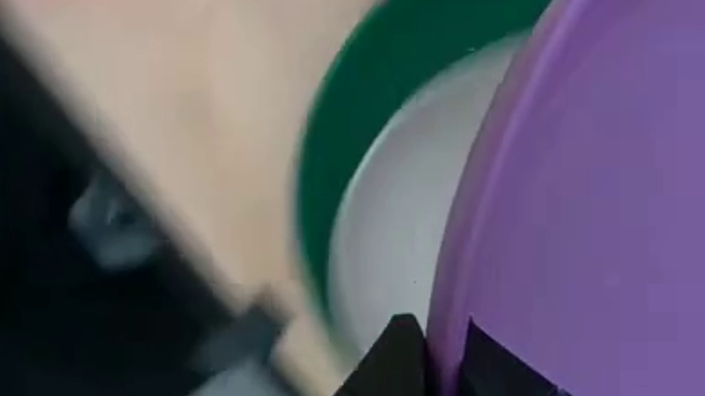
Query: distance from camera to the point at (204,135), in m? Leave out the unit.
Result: 0.302
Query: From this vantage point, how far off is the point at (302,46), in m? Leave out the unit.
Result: 0.279
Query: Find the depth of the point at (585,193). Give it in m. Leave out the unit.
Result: 0.120
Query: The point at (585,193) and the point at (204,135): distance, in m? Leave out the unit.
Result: 0.221
